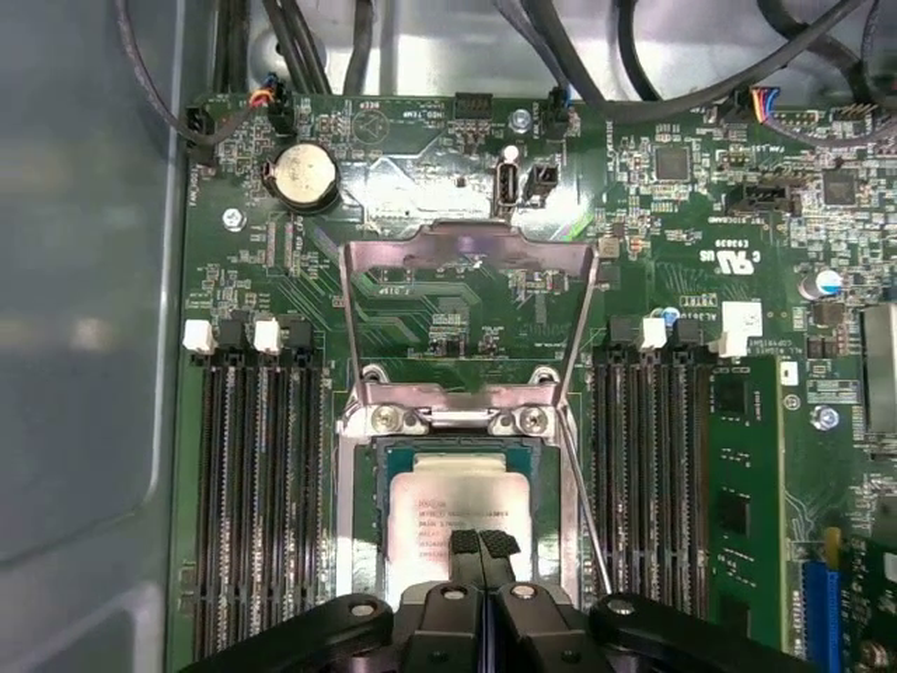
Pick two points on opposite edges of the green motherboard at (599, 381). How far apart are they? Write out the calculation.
Real size ≈ 22.5 cm
Endpoints: (180, 381), (868, 381)
Apparent size = 868 - 180 = 688 px
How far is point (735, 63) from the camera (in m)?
0.206
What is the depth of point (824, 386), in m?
0.183
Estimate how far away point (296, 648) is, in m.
0.091
